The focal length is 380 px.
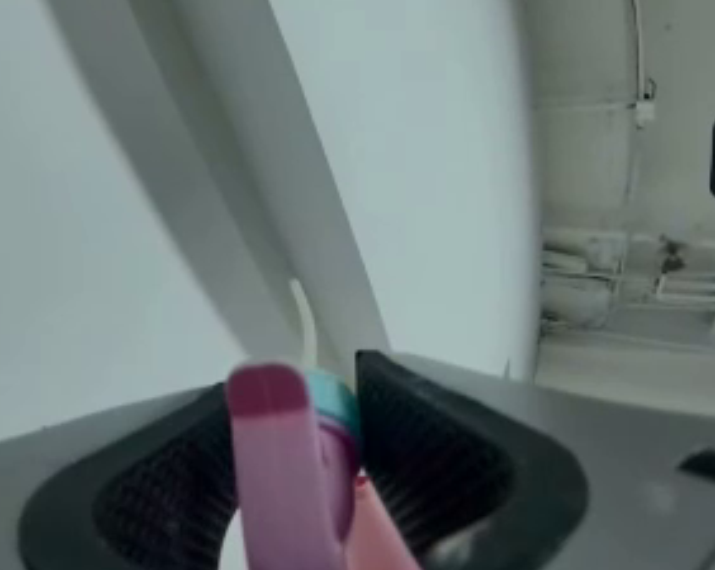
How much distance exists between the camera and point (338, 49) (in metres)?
0.381

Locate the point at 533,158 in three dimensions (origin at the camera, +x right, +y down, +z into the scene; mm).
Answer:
(814, -531, 1634)

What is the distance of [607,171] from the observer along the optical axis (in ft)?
5.653

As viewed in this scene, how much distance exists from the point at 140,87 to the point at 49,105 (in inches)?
4.24

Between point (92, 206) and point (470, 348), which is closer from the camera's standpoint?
point (92, 206)

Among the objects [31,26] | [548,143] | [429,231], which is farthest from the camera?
[548,143]

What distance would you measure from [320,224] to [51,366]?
1.196 feet

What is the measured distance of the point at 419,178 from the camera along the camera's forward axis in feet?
2.035

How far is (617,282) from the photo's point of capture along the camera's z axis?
217.0 centimetres

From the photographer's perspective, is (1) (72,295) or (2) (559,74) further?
(2) (559,74)

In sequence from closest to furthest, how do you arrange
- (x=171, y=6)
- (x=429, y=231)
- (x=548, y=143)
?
(x=171, y=6)
(x=429, y=231)
(x=548, y=143)

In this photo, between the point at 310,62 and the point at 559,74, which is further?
the point at 559,74

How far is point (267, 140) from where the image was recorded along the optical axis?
1.428 feet

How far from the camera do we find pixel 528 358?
230.3 centimetres

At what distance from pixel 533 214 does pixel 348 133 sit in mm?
1575

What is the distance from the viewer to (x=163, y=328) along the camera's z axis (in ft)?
1.495

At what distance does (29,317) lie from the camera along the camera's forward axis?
31.4 centimetres

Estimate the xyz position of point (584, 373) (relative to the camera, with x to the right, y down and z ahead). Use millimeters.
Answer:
(1464, 629, 2467)

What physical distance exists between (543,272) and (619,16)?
1.525 m

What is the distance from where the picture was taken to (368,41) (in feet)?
1.401

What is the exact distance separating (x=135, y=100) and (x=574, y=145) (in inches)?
77.25

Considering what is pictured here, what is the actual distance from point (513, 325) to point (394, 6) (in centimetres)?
149.1

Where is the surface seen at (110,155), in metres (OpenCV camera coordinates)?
(-0.264, -0.127, 0.339)
